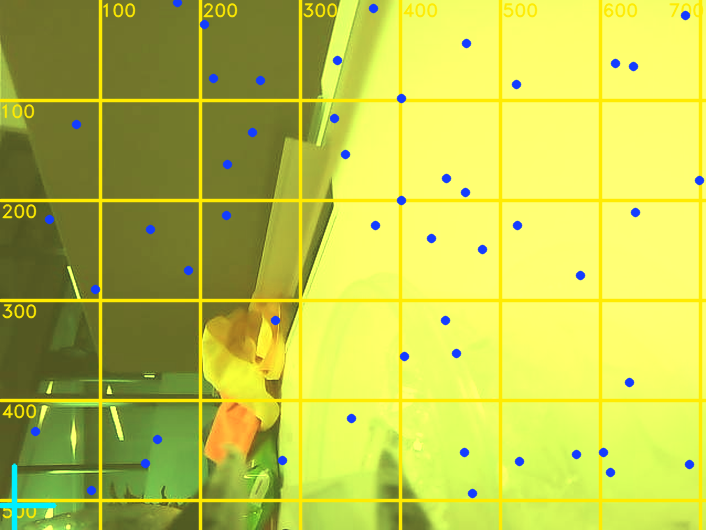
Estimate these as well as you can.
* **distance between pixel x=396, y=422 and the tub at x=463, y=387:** 9.3 centimeters
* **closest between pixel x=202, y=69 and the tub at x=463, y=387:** the tub at x=463, y=387
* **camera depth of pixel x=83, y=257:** 77.1 centimeters
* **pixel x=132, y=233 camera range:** 73.8 centimeters
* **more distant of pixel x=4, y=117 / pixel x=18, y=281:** pixel x=18, y=281
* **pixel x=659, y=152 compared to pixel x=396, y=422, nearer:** pixel x=659, y=152
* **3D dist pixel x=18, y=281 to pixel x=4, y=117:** 310.4 centimeters
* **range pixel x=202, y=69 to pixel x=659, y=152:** 49.7 centimeters
